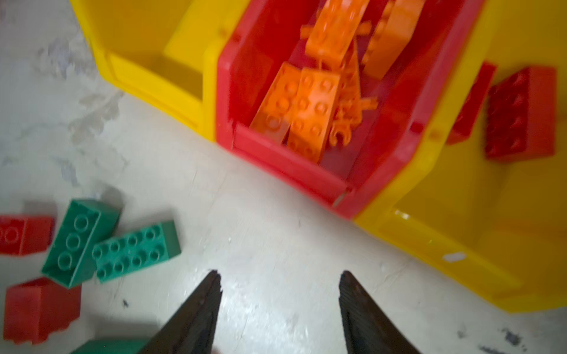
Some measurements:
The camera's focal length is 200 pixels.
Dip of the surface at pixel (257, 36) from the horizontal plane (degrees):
88 deg
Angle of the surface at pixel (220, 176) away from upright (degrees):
90 deg
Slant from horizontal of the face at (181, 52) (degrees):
1 deg
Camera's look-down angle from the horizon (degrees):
84 deg
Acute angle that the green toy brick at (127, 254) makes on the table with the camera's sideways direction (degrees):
17 deg
